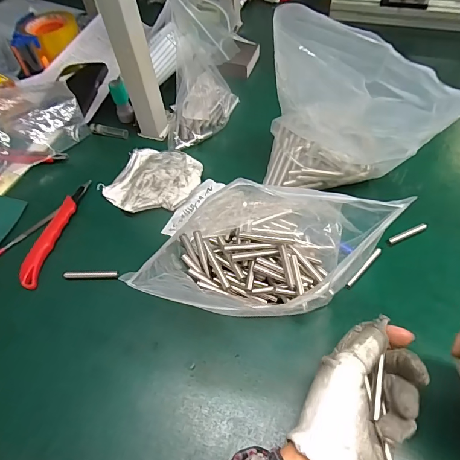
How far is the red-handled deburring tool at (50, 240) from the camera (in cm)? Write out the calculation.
Edges: (85, 183), (29, 290)
Real size across the view ≈ 14.1 cm
Apparent size = √((85 − 29)² + (290 − 183)²) = 121 px
Focal length ≈ 370 px
Distance = focal length × real size ÷ apparent size = 370 × 14.1 ÷ 121 = 43.1 cm
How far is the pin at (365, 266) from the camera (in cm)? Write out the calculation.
Edges: (381, 248), (347, 288)
Real size across the view ≈ 5.3 cm
Apparent size = √((381 − 347)² + (288 − 248)²) = 52 px
Distance = focal length × real size ÷ apparent size = 370 × 5.3 ÷ 52 = 37.7 cm
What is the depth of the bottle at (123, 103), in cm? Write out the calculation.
Edges: (114, 79), (128, 123)
Real size across the view ≈ 6.7 cm
Apparent size = √((128 − 114)² + (123 − 79)²) = 46 px
Distance = focal length × real size ÷ apparent size = 370 × 6.7 ÷ 46 = 53.9 cm
